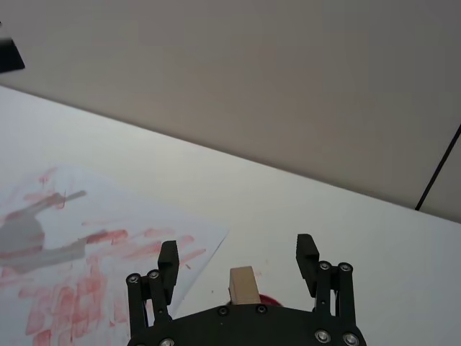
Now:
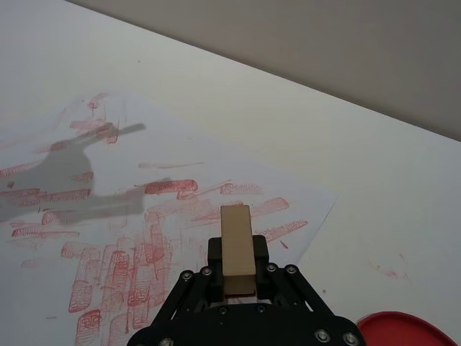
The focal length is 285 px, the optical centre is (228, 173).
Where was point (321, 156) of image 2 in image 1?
[221, 202]
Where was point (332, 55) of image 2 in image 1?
[227, 128]
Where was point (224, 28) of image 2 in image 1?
[150, 110]
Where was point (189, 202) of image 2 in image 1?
[120, 246]
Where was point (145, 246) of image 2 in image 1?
[86, 281]
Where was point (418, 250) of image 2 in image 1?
[280, 258]
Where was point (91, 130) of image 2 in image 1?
[41, 200]
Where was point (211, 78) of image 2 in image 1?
[141, 150]
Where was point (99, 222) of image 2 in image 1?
[50, 268]
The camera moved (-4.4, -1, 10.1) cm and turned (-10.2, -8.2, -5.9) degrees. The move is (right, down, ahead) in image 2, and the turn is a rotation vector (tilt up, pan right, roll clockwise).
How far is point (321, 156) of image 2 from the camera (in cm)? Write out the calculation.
Match in image 1: (221, 202)
Lens distortion: small
Corrected for the turn = (221, 202) rotated by (10.2, 8.2, 5.9) degrees = (262, 152)
Parallax in x = 262 - 321 = -59 px
Pixels from centre = 262 - 228 = 34 px
Depth = (focal length * move right - pixels from centre * move ahead) / parallax = (285 * (-4.4) - 34 * 10.1) / (-59) = (-1254 - 343.4) / (-59) = -1597.4 / (-59) = 27.1 cm
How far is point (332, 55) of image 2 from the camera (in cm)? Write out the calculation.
Match in image 1: (227, 128)
Lens distortion: small
Corrected for the turn = (227, 128) rotated by (10.2, 8.2, 5.9) degrees = (277, 75)
Parallax in x = 277 - 332 = -55 px
Pixels from centre = 277 - 228 = 49 px
Depth = (focal length * move right - pixels from centre * move ahead) / parallax = (285 * (-4.4) - 49 * 10.1) / (-55) = (-1254 - 494.9) / (-55) = -1748.9 / (-55) = 31.8 cm
